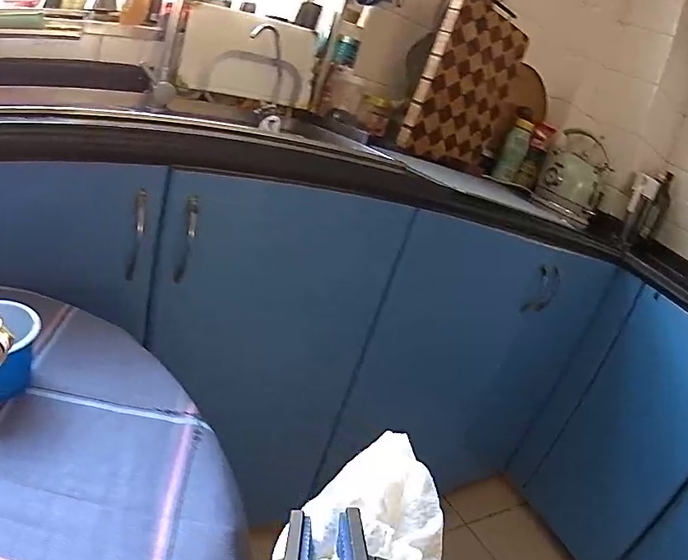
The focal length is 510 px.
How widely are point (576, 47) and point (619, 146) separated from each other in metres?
0.349

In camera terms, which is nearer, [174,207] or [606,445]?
[174,207]

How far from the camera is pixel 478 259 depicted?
0.859 m

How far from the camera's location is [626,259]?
112.1 cm

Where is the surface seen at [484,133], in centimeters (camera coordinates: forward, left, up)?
(126.8, -36.4, 39.9)

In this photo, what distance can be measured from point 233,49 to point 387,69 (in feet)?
1.368

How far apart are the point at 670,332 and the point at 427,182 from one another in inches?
28.24

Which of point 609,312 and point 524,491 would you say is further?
point 524,491

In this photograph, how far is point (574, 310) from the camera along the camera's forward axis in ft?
3.626

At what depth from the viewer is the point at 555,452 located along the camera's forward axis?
1.232m

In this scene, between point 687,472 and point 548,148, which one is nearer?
point 687,472

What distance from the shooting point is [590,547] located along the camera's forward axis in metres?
1.073

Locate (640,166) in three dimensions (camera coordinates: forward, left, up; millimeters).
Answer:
(1407, -937, 413)

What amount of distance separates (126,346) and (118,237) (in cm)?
17.1

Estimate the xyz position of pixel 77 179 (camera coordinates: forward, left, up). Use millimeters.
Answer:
(499, 287, 124)

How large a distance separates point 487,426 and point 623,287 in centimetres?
49.2

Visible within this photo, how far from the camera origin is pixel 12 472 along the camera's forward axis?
26.8 cm

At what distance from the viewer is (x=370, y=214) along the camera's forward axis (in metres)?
0.718

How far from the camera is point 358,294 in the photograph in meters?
0.774

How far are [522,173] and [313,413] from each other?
3.444 ft

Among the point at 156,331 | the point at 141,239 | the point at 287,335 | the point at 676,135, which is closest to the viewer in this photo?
the point at 141,239

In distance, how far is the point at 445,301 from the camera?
34.27 inches

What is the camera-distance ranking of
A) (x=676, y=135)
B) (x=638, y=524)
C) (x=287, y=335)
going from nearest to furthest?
(x=287, y=335) → (x=638, y=524) → (x=676, y=135)
